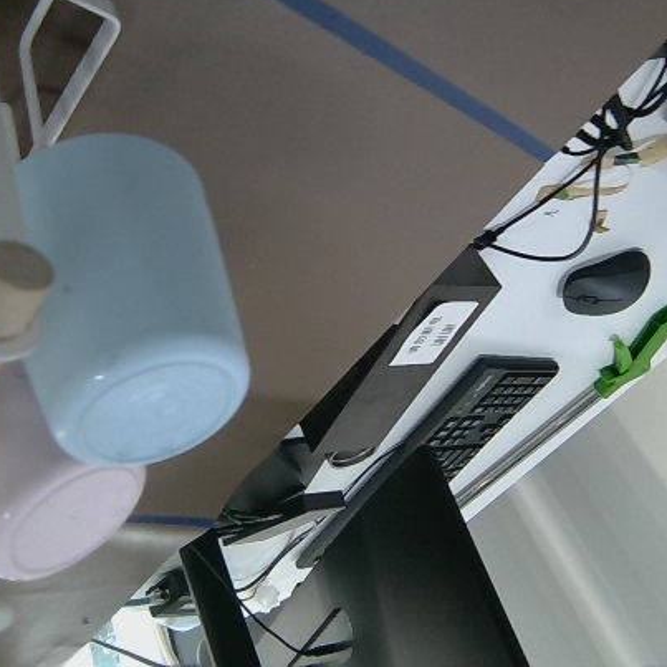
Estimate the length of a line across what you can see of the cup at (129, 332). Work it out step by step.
Actual span ≈ 10.2 cm
Edges: (81, 137), (161, 459)
Span in the image = √((161 − 81)² + (459 − 137)²) = 332 px
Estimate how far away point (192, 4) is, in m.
0.31
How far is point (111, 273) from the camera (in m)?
0.21
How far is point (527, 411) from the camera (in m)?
1.03
